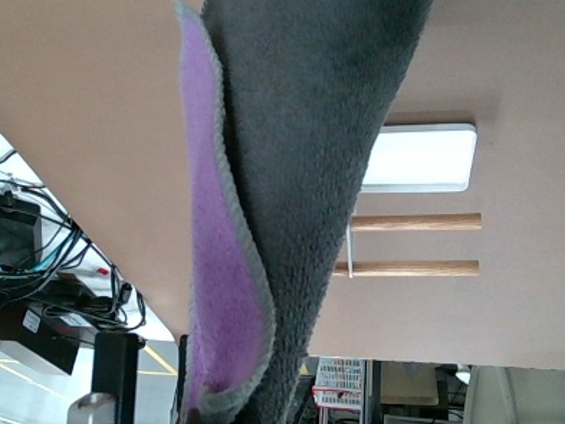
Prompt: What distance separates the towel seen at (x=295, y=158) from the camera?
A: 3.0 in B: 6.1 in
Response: B

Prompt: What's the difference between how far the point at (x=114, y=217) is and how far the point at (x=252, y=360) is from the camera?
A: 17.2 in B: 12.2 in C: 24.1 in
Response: C

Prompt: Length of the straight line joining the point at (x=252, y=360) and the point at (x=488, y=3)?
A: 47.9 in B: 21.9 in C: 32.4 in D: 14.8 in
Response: D

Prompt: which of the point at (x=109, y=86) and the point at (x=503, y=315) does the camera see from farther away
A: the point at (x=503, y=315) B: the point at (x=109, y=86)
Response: A

